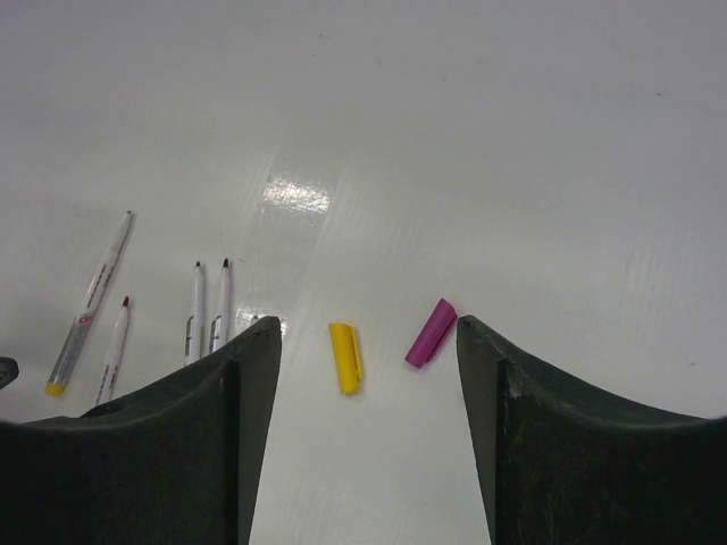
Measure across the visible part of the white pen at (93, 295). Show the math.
Real size ≈ 13.0 cm
Edges: (52, 394), (129, 211)
Size in pixels = √((129 − 52)² + (394 − 211)²) = 199 px
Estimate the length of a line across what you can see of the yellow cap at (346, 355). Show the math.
Real size ≈ 4.0 cm
Edges: (341, 324), (354, 393)
Size in pixels = √((354 − 341)² + (393 − 324)²) = 70 px
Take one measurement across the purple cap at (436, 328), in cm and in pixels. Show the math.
Real size ≈ 4.1 cm
Edges: (414, 366), (451, 305)
Size in pixels = √((451 − 414)² + (366 − 305)²) = 71 px
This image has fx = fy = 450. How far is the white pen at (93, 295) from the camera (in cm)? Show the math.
Depth = focal length × real size / size in pixels = 450 × 13.0 / 199 = 29.4 cm
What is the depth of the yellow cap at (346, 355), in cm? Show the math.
Depth = focal length × real size / size in pixels = 450 × 4.0 / 70 = 25.7 cm
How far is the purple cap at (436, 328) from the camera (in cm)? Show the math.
Depth = focal length × real size / size in pixels = 450 × 4.1 / 71 = 26.0 cm
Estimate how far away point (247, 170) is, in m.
0.305
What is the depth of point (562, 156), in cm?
27.4
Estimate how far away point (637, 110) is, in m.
0.273
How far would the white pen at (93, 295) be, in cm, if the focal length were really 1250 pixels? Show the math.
Depth = focal length × real size / size in pixels = 1250 × 13.0 / 199 = 81.7 cm
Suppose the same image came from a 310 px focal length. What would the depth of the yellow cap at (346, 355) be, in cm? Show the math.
Depth = focal length × real size / size in pixels = 310 × 4.0 / 70 = 17.7 cm
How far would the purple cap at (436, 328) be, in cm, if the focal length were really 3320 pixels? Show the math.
Depth = focal length × real size / size in pixels = 3320 × 4.1 / 71 = 191.7 cm
